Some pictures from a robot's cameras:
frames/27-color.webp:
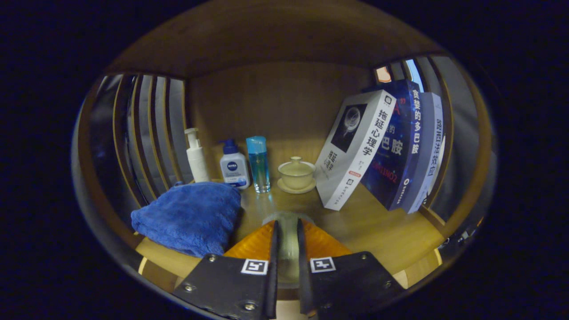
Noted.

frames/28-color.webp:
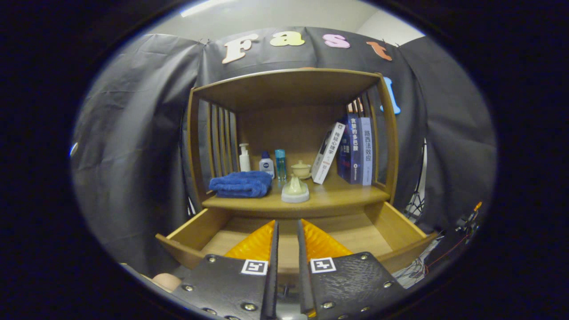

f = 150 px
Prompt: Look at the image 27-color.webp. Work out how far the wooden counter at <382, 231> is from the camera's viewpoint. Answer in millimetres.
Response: 177mm.

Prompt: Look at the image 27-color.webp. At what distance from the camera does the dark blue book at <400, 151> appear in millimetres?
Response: 187mm.

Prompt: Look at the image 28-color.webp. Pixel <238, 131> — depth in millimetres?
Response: 665mm.

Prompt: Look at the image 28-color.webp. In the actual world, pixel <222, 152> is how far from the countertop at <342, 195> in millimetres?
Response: 460mm.

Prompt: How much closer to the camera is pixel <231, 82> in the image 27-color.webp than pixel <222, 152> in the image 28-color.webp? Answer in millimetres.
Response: 224mm.

